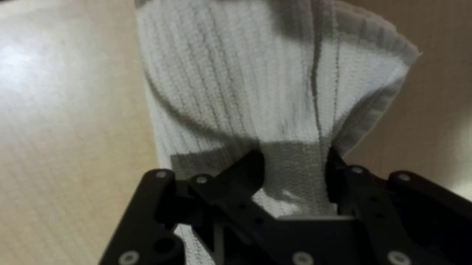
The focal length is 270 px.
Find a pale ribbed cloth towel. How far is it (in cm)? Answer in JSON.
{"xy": [276, 73], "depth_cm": 12.6}
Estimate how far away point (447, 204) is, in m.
0.101
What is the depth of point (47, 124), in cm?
14.7
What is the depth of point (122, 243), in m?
0.082
